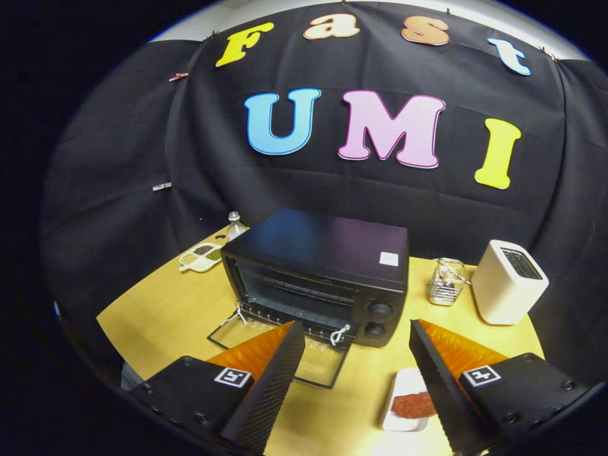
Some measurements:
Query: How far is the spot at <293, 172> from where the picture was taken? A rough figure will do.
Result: ~83cm
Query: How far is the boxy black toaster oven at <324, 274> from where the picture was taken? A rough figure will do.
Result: ~31cm
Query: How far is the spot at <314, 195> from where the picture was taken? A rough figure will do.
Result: ~84cm
